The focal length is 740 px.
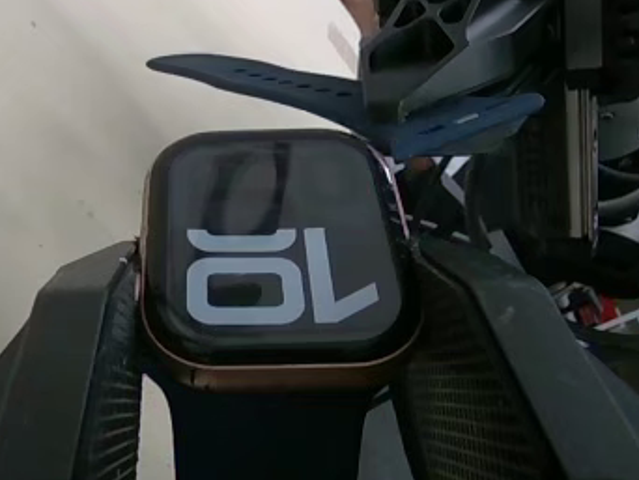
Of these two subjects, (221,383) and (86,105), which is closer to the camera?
(221,383)

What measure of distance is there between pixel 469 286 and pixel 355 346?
0.048ft

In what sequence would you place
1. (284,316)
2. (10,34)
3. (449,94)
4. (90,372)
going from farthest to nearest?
1. (10,34)
2. (449,94)
3. (284,316)
4. (90,372)

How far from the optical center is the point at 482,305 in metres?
0.076

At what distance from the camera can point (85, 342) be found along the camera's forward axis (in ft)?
0.224

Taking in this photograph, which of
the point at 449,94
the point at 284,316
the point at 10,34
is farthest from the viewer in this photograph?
the point at 10,34

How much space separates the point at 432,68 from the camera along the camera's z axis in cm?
12.5

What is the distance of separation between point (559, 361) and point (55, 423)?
0.044m

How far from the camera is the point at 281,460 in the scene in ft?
0.300

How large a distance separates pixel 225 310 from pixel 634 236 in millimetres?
322

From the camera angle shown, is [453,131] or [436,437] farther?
[453,131]

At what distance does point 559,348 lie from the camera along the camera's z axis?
0.071 meters

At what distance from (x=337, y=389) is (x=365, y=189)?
2.8cm

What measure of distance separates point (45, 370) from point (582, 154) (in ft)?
0.502

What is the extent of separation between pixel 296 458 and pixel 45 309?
0.037 m

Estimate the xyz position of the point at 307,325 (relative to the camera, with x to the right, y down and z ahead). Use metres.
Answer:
(-0.002, 0.010, 0.086)

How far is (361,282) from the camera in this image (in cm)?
9.0

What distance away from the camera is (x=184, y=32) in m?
0.318

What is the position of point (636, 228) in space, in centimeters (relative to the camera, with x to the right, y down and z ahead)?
(14.6, -0.6, 36.7)

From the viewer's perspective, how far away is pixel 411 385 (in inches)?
3.75

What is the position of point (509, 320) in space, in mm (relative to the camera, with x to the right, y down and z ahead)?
(18, 7, 74)

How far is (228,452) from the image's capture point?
90 mm

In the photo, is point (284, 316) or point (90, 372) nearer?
point (90, 372)
